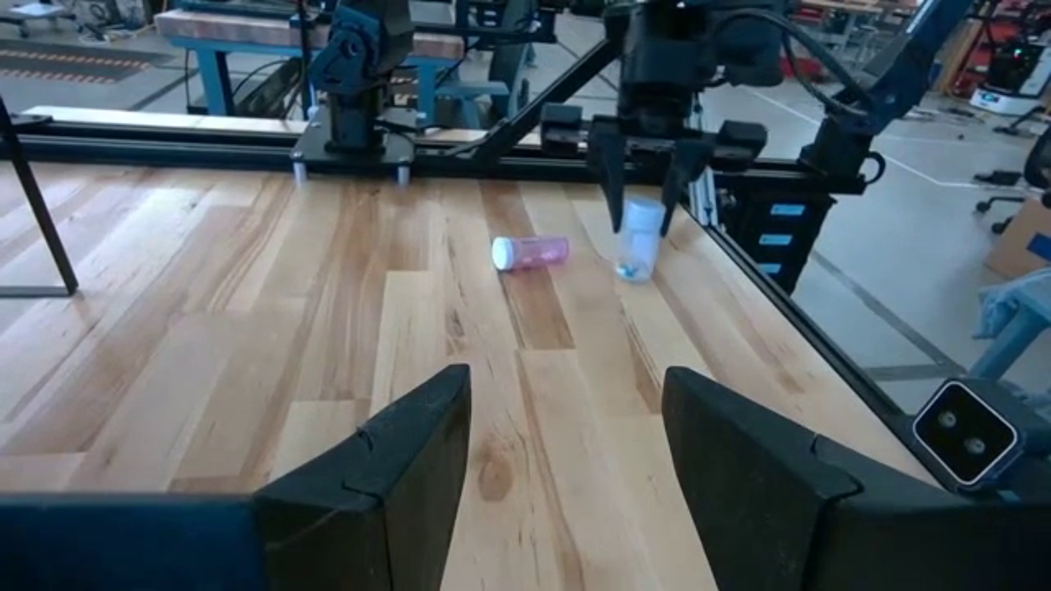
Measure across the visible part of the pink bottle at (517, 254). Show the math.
Physical size ~ 6.6 cm
Edges: (491, 254), (567, 254)
Apparent size = 567 - 491 = 76 px
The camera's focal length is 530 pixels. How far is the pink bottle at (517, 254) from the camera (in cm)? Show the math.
Distance from the camera = focal length * physical size / apparent size = 530 * 6.6 / 76 = 46.0 cm
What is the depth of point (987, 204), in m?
3.223
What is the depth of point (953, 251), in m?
2.668
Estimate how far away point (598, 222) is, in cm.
54.2
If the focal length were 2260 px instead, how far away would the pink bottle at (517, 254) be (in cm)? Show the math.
Distance from the camera = focal length * physical size / apparent size = 2260 * 6.6 / 76 = 196.3 cm
